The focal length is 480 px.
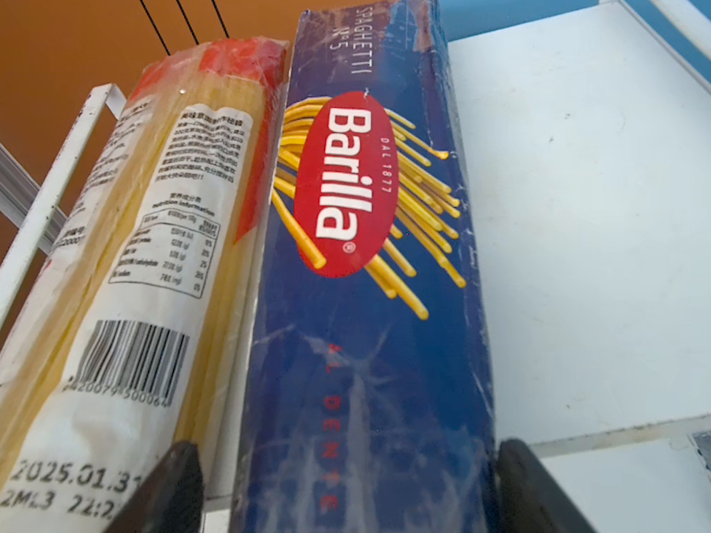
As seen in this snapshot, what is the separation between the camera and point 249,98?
21.8cm

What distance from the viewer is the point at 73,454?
0.406ft

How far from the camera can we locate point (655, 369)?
142 millimetres

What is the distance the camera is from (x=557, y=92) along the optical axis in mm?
213

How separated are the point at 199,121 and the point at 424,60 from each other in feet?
0.323

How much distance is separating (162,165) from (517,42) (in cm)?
18.4

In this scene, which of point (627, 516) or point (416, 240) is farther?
point (627, 516)

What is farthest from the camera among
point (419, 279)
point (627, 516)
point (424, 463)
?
point (627, 516)

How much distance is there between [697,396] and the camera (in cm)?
13.6

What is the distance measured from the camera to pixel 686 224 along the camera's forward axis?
0.164 metres

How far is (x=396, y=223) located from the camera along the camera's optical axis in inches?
5.33

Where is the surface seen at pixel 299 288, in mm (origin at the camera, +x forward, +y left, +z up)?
(127, 15, -4)

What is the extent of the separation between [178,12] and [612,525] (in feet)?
1.595

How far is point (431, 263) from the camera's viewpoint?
0.128 m

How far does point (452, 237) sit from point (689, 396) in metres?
0.075

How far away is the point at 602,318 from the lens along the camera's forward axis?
15.3 cm

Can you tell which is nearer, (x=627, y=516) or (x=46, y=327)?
(x=46, y=327)

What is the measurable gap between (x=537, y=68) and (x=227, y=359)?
0.612 feet

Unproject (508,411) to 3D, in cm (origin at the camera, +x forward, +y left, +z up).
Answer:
(14.5, -4.3, -3.7)

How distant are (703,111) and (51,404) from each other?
0.244 meters

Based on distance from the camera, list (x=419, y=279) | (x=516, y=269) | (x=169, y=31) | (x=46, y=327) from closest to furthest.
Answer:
(x=419, y=279) → (x=46, y=327) → (x=516, y=269) → (x=169, y=31)

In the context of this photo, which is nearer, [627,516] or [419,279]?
[419,279]

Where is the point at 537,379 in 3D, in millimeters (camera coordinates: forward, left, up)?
(148, -53, -30)
